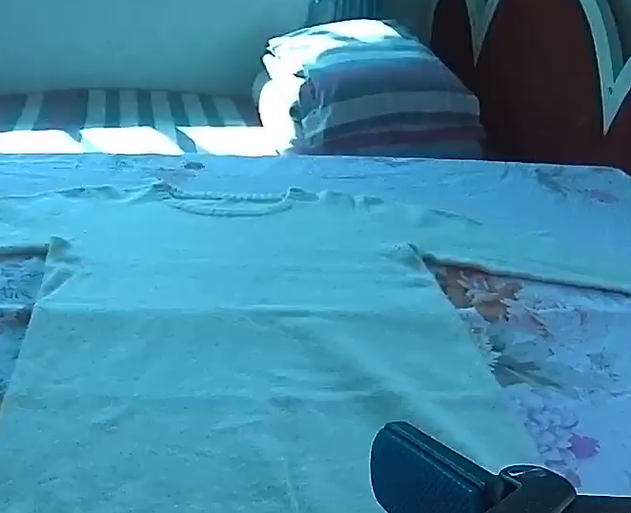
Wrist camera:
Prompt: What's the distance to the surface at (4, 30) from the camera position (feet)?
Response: It's roughly 7.1 feet from the lens.

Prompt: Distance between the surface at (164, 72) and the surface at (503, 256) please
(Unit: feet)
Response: Approximately 6.1 feet.

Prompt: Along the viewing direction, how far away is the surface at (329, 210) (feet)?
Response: About 2.8 feet from the camera.

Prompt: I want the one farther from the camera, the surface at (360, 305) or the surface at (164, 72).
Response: That's the surface at (164, 72).

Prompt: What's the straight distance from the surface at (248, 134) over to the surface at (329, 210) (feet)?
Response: Roughly 4.1 feet in a straight line.

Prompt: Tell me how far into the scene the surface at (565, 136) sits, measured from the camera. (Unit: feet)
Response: The camera is 5.7 feet from the surface at (565, 136).

